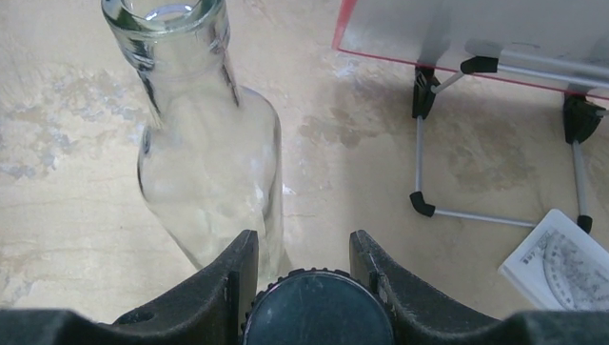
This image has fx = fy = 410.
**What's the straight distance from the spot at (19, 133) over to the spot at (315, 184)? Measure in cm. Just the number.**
27.6

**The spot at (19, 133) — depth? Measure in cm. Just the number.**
38.2

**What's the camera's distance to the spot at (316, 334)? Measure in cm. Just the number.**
7.1

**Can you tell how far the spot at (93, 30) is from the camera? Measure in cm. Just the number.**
44.5

